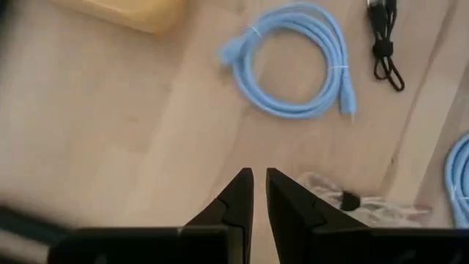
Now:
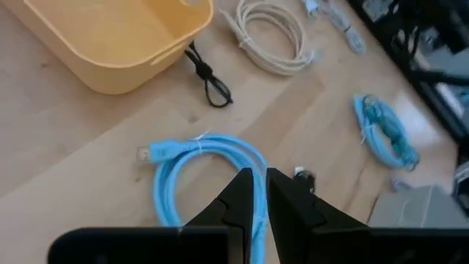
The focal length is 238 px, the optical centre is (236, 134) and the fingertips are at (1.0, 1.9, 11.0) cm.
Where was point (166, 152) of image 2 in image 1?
[230, 51]
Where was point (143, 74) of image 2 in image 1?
out of view
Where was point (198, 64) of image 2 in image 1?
out of view
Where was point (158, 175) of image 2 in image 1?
[236, 73]
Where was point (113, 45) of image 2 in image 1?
out of view
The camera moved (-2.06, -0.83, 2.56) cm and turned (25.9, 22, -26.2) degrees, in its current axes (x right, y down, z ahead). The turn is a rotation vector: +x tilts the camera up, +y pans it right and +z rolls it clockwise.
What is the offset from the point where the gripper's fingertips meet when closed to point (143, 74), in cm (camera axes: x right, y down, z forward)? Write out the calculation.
Same point in image 1: out of view, so can't triangulate
Depth by eye ≈ 23.0 cm
Right of the camera = (x - centre x) · depth / focal length = (143 - 236) · 23.0 / 238 = -9.0 cm
Down from the camera = (y - centre y) · depth / focal length = (74 - 134) · 23.0 / 238 = -5.8 cm
From the fingertips = (right, down, depth) - fingertips = (-9.0, -5.8, 23.0) - (1.0, 1.9, 11.0) = (-10.0, -7.7, 12.0) cm
Between the fingers? no
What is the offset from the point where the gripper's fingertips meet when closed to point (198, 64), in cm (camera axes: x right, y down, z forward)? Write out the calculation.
Same point in image 1: out of view, so can't triangulate
Depth by eye ≈ 28.6 cm
Right of the camera = (x - centre x) · depth / focal length = (198 - 236) · 28.6 / 238 = -4.6 cm
Down from the camera = (y - centre y) · depth / focal length = (64 - 134) · 28.6 / 238 = -8.4 cm
From the fingertips = (right, down, depth) - fingertips = (-4.6, -8.4, 28.6) - (1.0, 1.9, 11.0) = (-5.6, -10.3, 17.6) cm
Between the fingers? no
